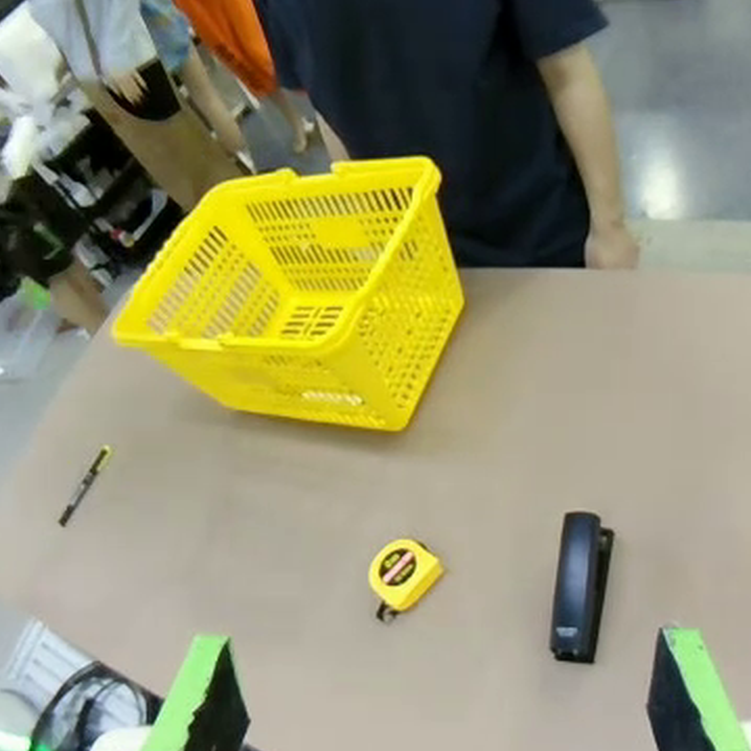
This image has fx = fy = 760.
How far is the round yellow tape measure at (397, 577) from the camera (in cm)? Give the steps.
Physical span ≈ 6.0 cm
Edge pixels: (379, 597), (425, 548)
Span in pixels = √((425 − 379)² + (597 − 548)²) = 67 px
Depth = focal length × physical span / span in pixels = 760 × 6.0 / 67 = 68.1 cm
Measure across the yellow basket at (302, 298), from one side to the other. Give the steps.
Physical span ≈ 27.1 cm
Edge pixels: (275, 413), (306, 179)
Span in pixels = √((306 − 275)² + (413 − 179)²) = 236 px
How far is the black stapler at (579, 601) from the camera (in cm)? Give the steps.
Physical span ≈ 11.6 cm
Edge pixels: (572, 659), (590, 514)
Span in pixels = √((590 − 572)² + (659 − 514)²) = 146 px
Depth = focal length × physical span / span in pixels = 760 × 11.6 / 146 = 60.4 cm
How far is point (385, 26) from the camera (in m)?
0.825
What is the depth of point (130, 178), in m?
2.981
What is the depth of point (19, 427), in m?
2.898
